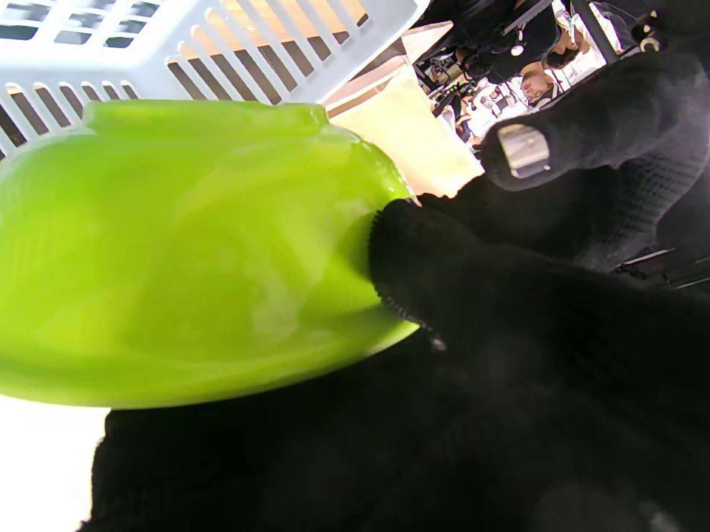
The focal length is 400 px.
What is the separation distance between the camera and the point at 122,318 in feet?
0.30

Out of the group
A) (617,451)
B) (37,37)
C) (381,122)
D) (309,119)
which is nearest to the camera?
(617,451)

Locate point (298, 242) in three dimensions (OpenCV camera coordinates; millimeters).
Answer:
(-14, -6, 101)

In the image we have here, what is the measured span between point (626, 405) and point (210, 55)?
0.44 meters

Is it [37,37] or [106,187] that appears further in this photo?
[37,37]

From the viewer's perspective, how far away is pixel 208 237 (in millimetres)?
96

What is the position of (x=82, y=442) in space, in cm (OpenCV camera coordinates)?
(-26.2, 16.9, 38.0)

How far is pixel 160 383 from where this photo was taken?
8.8 cm

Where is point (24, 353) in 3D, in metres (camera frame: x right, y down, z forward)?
(-0.077, 0.020, 0.091)

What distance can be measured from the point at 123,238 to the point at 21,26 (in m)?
0.31

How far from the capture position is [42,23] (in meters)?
0.28

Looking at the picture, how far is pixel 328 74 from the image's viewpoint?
357mm

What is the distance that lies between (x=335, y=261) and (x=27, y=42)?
1.138 feet

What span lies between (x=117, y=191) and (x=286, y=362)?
5.7cm

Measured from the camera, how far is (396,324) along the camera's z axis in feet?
0.34

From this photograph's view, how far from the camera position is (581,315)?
61 mm

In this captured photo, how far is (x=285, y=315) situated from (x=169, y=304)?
2.7 cm

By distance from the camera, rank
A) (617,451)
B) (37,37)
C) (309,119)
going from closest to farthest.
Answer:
(617,451)
(309,119)
(37,37)

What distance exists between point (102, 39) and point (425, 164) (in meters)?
0.64

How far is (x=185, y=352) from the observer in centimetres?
9.1

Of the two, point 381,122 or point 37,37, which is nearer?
point 37,37

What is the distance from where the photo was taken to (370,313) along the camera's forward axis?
0.341 ft

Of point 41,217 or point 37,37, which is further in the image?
point 37,37
